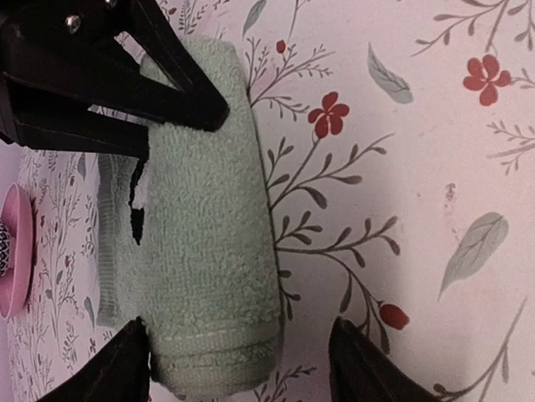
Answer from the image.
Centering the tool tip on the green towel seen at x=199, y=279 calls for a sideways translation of 12 millimetres to the left.
